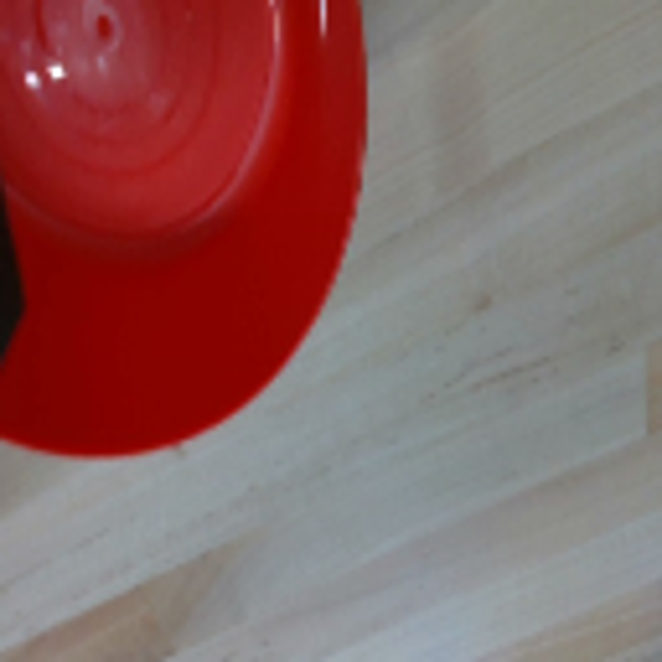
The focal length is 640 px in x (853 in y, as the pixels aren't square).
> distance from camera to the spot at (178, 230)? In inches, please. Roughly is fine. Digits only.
7
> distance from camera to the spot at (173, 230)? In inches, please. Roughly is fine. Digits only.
7
